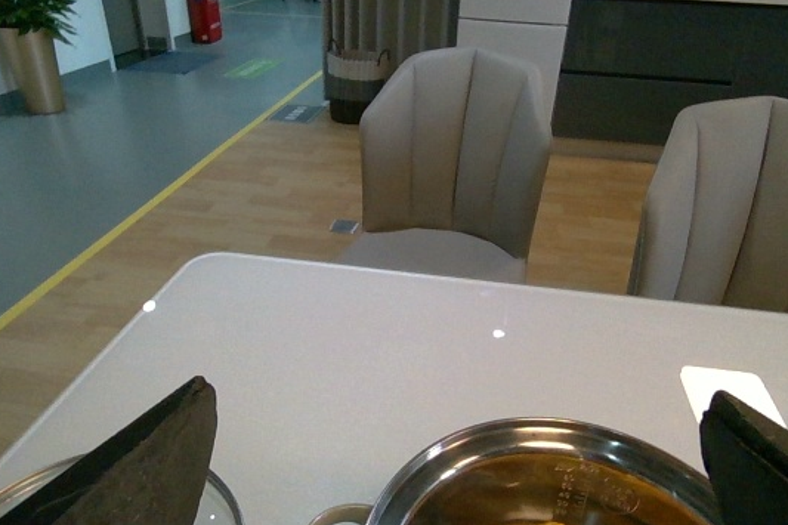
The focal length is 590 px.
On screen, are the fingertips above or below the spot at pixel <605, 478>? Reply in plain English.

The fingertips appear above the spot at pixel <605, 478> in the picture.

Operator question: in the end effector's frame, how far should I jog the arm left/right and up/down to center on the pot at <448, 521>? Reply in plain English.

The sideways and vertical offset from the gripper's axis to the pot at <448, 521> is 2.1 centimeters right and 24.8 centimeters down.

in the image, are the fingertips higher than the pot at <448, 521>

Yes.

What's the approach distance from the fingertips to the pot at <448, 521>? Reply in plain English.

Ignoring sideways offset, the pot at <448, 521> is ahead of the fingertips along the tool axis by 16.7 centimeters.

